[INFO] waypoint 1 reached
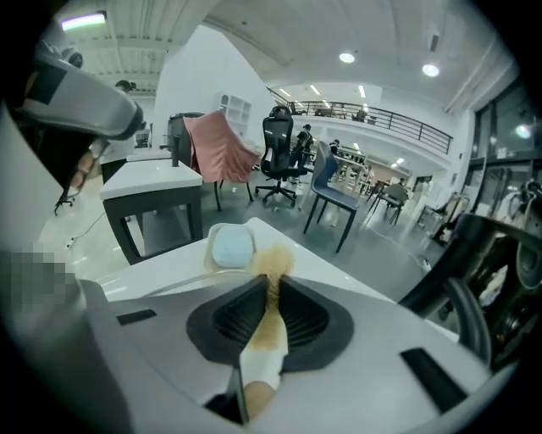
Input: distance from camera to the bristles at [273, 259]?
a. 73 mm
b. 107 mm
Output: b
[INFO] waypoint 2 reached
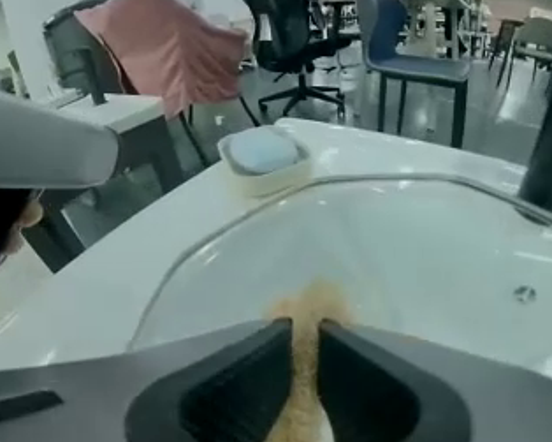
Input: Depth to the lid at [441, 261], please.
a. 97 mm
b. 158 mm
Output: b
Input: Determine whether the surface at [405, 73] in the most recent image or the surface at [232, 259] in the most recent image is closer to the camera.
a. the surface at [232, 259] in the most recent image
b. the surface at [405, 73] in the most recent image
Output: a
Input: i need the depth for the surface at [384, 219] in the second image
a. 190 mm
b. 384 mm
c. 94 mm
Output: a
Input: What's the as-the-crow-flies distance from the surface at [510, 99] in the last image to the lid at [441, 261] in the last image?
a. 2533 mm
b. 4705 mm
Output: a
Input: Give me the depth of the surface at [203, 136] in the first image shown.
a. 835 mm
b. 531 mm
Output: a
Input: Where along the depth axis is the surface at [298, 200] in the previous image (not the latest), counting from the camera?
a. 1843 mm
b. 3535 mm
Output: a
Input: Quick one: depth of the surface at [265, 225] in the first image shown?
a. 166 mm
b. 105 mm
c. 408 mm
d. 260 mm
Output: d
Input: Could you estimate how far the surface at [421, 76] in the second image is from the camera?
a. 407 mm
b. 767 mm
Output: b
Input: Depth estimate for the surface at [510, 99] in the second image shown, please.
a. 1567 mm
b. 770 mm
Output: a
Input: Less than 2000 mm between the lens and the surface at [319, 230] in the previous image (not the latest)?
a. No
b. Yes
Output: b
